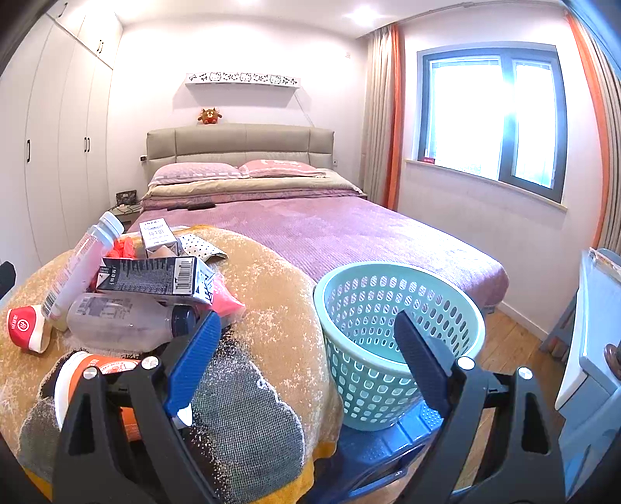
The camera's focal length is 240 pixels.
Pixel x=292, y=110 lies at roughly two hundred twenty-four centimetres from the camera.
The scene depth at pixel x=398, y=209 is two hundred forty centimetres.
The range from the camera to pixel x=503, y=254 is one hundred thirty-seven centimetres.
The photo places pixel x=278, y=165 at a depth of one hundred eighty-two centimetres.
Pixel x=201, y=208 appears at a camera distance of one hundred thirty-nine centimetres.
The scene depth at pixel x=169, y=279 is nineteen centimetres.
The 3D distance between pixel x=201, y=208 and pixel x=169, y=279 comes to one hundred thirty-six centimetres.
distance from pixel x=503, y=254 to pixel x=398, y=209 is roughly one hundred twenty-five centimetres
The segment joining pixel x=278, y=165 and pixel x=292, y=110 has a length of ninety-two centimetres.
